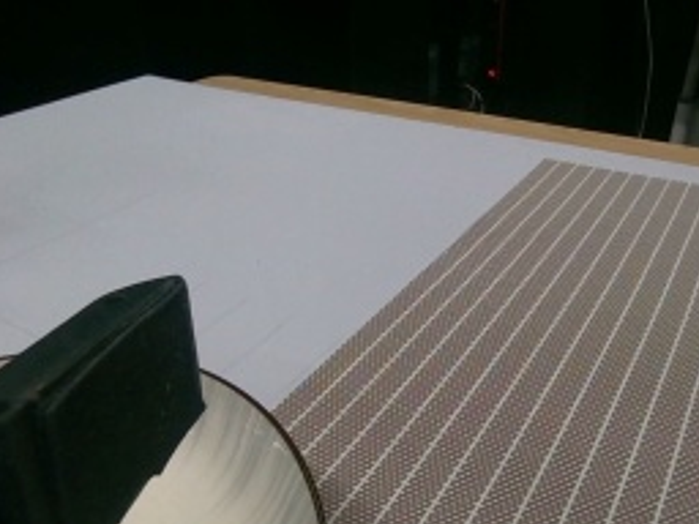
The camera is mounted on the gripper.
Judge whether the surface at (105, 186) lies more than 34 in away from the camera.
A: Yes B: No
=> B
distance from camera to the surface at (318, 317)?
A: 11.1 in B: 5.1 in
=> A
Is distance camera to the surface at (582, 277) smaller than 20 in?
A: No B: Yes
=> B
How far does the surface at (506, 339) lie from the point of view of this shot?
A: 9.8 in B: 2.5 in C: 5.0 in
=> A
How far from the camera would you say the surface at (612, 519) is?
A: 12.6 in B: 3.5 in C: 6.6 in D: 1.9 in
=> C
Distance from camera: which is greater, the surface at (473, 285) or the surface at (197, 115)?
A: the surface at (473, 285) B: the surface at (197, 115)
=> B
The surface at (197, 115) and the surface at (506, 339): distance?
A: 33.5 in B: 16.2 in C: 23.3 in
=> B
